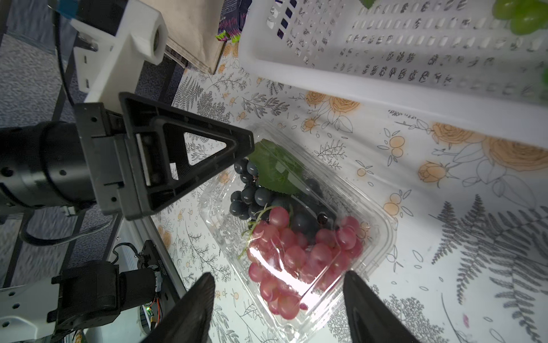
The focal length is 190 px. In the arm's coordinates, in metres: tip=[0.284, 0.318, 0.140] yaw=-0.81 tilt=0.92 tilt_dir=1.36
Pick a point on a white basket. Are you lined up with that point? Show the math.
White basket: at (429, 59)
Where the gripper would land if lowered straight down: (335, 260)
Gap right in the image ~ 0.086 m
Gap up in the image ~ 0.168 m
Image right, in the arm's axes = (cos(yaw), sin(yaw)) = (cos(-0.81), sin(-0.81)) = (0.689, -0.724)
Image up, in the arm's axes = (-sin(yaw), cos(yaw)) = (0.724, 0.689)
Move = gap right * image right + gap up * image up = 0.086 * (0.689, -0.724) + 0.168 * (0.724, 0.689) = (0.181, 0.053) m
Target = tip + move = (0.284, 0.318) + (0.181, 0.053) = (0.465, 0.371) m
Distance to move = sqrt(0.181**2 + 0.053**2) = 0.189 m
Lined up (within 0.02 m)? 0.189 >= 0.02, so no
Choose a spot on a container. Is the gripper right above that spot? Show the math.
Container: at (332, 199)
Where the gripper would land if lowered straight down: (335, 260)
Gap right in the image ~ -0.017 m
Gap up in the image ~ 0.053 m
Image right, in the arm's axes = (cos(yaw), sin(yaw)) = (cos(-0.81), sin(-0.81)) = (0.689, -0.724)
Image up, in the arm's axes = (-sin(yaw), cos(yaw)) = (0.724, 0.689)
Move = gap right * image right + gap up * image up = -0.017 * (0.689, -0.724) + 0.053 * (0.724, 0.689) = (0.027, 0.049) m
Target = tip + move = (0.284, 0.318) + (0.027, 0.049) = (0.311, 0.367) m
Distance to move = sqrt(0.027**2 + 0.049**2) = 0.056 m
Lined up (within 0.02 m)? 0.056 >= 0.02, so no
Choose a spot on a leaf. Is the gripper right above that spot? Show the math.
Leaf: at (471, 154)
Where the gripper would land if lowered straight down: (335, 260)
Gap right in the image ~ 0.101 m
Gap up in the image ~ 0.080 m
Image right, in the arm's axes = (cos(yaw), sin(yaw)) = (cos(-0.81), sin(-0.81)) = (0.689, -0.724)
Image up, in the arm's axes = (-sin(yaw), cos(yaw)) = (0.724, 0.689)
Move = gap right * image right + gap up * image up = 0.101 * (0.689, -0.724) + 0.080 * (0.724, 0.689) = (0.128, -0.018) m
Target = tip + move = (0.284, 0.318) + (0.128, -0.018) = (0.412, 0.300) m
Distance to move = sqrt(0.128**2 + (-0.018)**2) = 0.129 m
Lined up (within 0.02 m)? 0.129 >= 0.02, so no
